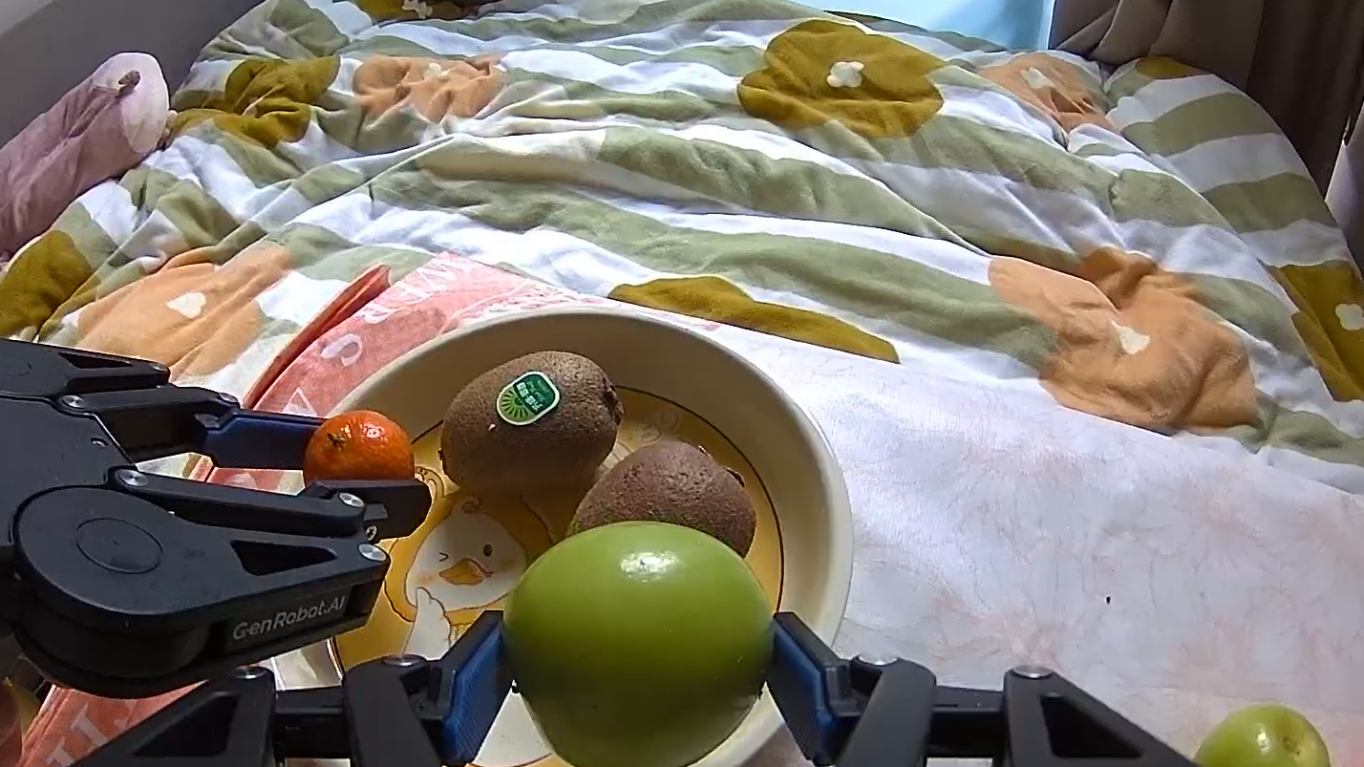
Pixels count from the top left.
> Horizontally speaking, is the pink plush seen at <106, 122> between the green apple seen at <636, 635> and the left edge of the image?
Yes.
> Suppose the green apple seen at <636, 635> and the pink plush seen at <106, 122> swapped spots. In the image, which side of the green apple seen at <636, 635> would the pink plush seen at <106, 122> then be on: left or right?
Right.
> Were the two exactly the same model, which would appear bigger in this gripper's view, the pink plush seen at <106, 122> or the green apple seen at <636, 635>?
The green apple.
